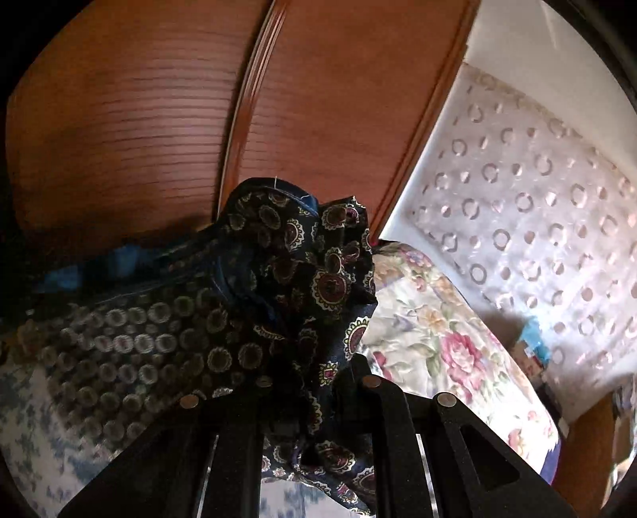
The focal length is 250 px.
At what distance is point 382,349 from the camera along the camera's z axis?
74.2 cm

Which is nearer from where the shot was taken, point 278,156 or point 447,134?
point 278,156

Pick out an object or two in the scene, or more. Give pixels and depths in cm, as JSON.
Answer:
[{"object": "flowered quilt", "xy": [442, 343], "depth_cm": 85.1}]

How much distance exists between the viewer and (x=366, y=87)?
0.606 meters

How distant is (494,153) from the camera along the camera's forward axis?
4.168 feet

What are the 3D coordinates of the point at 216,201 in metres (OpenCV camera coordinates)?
(-0.268, -0.194, 0.610)

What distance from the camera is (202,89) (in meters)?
0.381

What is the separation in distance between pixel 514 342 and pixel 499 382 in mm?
667

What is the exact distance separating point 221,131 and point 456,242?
70.03 inches

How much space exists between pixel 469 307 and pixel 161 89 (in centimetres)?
144.7

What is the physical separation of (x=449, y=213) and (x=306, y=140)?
1476 mm

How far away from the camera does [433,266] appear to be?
1186 millimetres

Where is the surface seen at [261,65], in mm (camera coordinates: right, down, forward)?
(-125, -474, 407)

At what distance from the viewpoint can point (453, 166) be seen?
157.0 cm

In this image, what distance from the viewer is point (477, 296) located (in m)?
1.591

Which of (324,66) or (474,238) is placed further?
(474,238)

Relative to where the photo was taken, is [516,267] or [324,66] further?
[516,267]

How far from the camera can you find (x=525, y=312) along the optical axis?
4.156ft
